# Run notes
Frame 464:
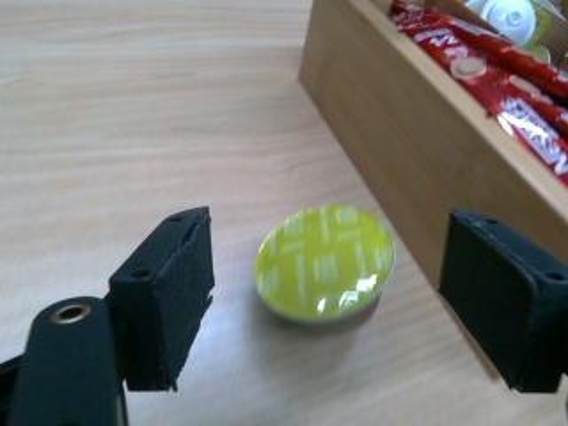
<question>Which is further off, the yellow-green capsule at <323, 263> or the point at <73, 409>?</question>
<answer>The yellow-green capsule at <323, 263>.</answer>
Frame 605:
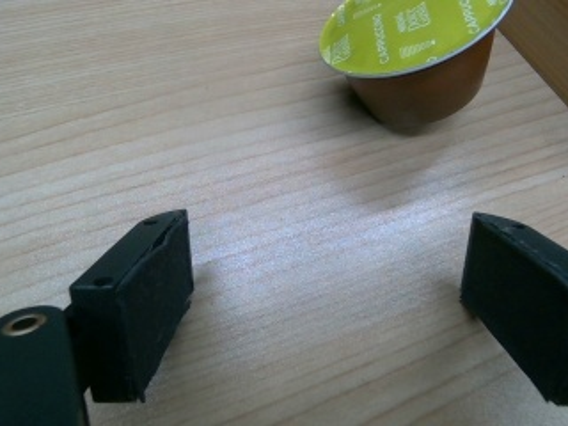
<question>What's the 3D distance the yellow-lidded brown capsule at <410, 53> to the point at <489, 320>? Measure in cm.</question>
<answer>6.7 centimetres.</answer>
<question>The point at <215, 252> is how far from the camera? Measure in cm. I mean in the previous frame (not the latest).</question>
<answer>17.9 centimetres.</answer>
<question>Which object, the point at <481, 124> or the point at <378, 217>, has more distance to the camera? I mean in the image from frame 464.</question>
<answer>The point at <378, 217>.</answer>
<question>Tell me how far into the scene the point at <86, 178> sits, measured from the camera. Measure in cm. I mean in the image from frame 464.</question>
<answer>19.5 centimetres.</answer>
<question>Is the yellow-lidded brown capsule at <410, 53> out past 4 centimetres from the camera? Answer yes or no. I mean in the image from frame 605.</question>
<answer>Yes.</answer>
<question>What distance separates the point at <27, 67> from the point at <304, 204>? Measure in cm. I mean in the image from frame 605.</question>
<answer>12.2 centimetres.</answer>
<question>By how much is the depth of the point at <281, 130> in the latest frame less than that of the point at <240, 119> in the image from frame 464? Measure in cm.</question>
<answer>11.2 centimetres.</answer>
